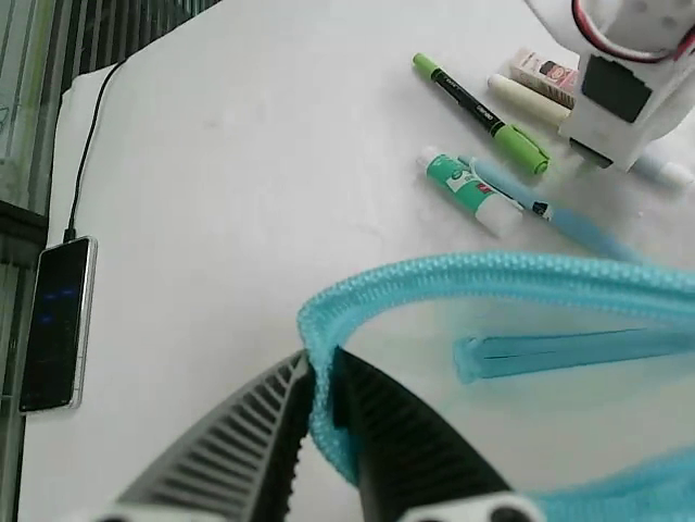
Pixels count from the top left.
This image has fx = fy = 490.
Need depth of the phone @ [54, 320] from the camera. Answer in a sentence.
From the viewpoint of this photo, the phone @ [54, 320] is 36.2cm away.

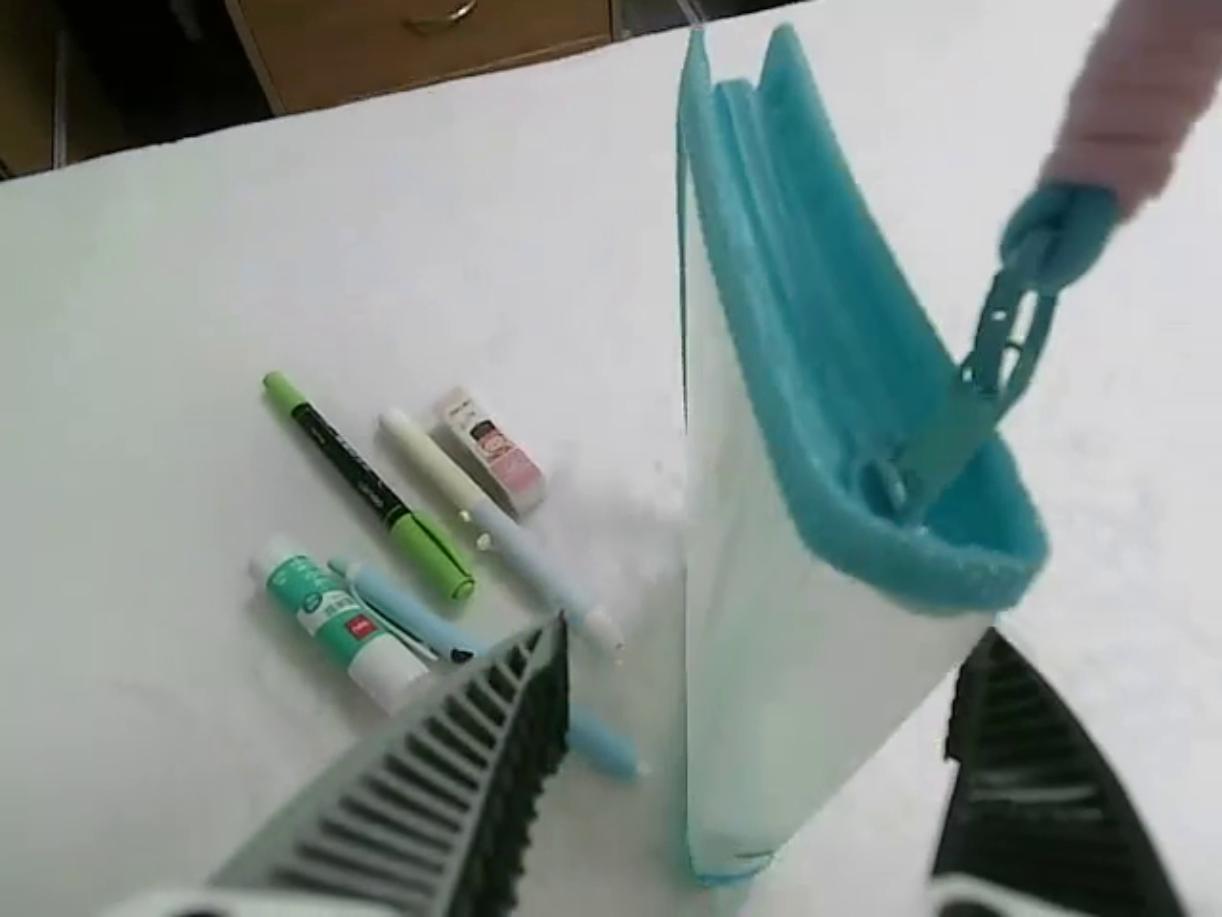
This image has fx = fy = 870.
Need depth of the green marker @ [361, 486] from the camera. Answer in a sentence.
From the viewpoint of this photo, the green marker @ [361, 486] is 31.2cm away.

